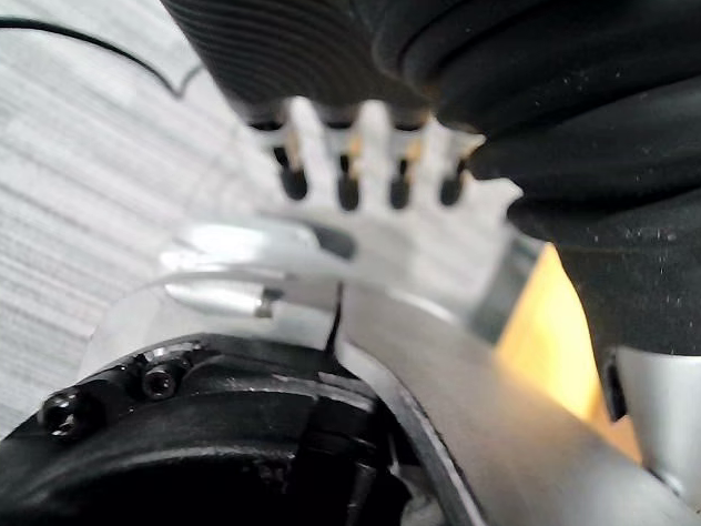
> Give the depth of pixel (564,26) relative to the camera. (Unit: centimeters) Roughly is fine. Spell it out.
Four centimetres
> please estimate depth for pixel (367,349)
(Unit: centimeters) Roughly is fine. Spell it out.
Six centimetres
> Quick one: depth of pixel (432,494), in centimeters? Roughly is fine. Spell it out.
Five centimetres
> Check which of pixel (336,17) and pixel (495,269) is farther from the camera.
Pixel (495,269)
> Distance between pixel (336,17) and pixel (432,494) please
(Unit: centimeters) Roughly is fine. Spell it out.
Ten centimetres
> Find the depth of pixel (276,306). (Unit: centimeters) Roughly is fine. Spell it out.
Eight centimetres
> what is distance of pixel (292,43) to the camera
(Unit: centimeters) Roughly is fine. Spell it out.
Nine centimetres
